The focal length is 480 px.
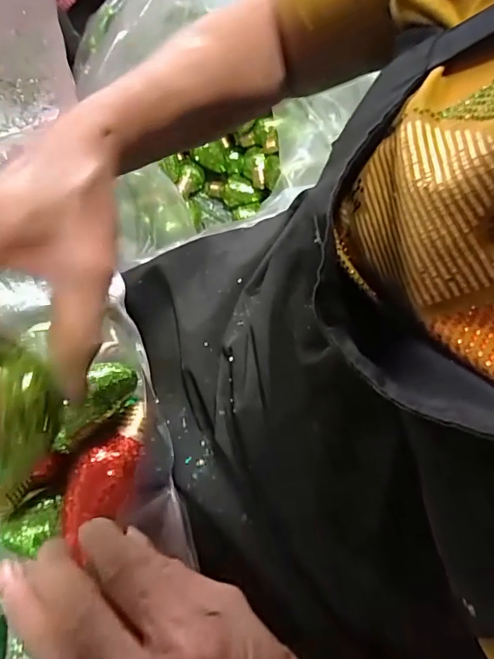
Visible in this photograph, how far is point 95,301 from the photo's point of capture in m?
0.182

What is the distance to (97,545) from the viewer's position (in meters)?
0.215

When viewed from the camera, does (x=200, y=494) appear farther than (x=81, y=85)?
No

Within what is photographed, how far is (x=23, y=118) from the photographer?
464 mm

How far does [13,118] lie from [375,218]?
0.453 m

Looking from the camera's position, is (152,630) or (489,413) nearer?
(489,413)

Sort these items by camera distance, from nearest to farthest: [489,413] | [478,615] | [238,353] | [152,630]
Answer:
[489,413] < [478,615] < [152,630] < [238,353]

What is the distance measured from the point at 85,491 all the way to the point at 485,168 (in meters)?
0.262

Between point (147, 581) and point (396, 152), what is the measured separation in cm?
18.6

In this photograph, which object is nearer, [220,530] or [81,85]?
[220,530]

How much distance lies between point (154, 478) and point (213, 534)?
0.058 m

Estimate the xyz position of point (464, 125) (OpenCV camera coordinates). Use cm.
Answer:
(7.3, -7.0, 16.0)

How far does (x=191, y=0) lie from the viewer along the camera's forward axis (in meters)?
0.584

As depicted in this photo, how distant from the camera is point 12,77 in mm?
479

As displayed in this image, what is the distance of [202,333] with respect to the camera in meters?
0.407

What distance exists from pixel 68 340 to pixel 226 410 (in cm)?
20.9

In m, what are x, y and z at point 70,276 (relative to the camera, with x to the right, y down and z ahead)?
(-0.068, -0.021, 0.175)

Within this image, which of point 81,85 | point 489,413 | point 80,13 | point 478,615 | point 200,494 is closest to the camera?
point 489,413

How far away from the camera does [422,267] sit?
169 millimetres

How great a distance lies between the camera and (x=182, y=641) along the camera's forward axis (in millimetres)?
188

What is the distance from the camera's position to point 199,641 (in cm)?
18.9

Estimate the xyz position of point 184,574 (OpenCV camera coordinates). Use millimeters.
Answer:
(-30, 106, 238)

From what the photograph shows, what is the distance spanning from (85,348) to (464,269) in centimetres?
13.7
